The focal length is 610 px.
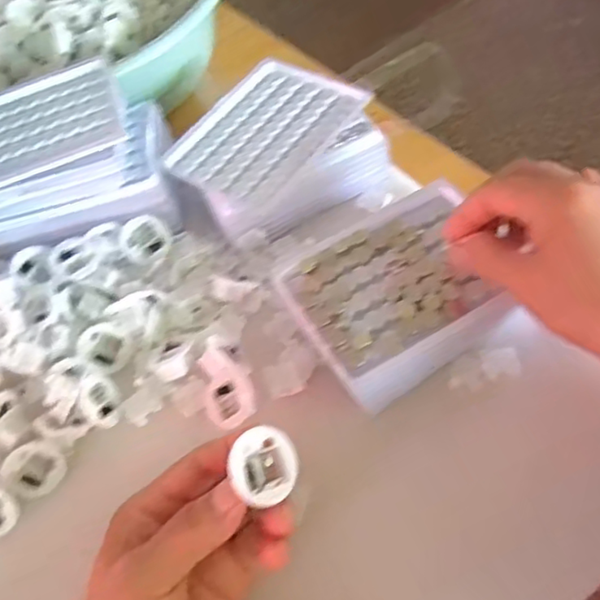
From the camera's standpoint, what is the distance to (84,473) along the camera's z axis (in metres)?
0.364

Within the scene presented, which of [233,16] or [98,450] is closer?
[98,450]

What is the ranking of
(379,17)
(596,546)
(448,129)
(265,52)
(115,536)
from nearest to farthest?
1. (115,536)
2. (596,546)
3. (265,52)
4. (448,129)
5. (379,17)

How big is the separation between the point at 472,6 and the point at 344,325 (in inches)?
70.59

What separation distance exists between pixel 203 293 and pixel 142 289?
3.9 centimetres

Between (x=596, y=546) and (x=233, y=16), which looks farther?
(x=233, y=16)

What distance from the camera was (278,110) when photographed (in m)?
0.441

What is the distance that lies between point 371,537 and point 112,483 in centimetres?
15.9

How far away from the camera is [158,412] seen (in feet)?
1.217

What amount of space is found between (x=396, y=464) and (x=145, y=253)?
0.713 feet

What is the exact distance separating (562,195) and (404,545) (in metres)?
0.191

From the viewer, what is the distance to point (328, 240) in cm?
41.9

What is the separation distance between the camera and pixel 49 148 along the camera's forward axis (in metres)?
0.381

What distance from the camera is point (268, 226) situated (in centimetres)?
42.2

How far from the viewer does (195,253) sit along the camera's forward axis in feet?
1.382

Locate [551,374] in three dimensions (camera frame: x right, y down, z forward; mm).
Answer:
(141, 42, 342)

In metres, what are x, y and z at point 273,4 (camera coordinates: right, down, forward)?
(-0.100, -1.117, 2.299)

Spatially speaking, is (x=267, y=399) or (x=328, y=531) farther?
(x=267, y=399)

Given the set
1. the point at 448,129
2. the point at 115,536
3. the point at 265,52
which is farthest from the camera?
the point at 448,129

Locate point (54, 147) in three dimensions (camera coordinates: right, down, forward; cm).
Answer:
(-15.4, -9.6, 38.2)

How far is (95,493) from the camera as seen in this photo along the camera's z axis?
36.6 centimetres

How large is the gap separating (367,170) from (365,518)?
23.7 cm

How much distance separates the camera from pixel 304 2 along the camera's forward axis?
2347 mm
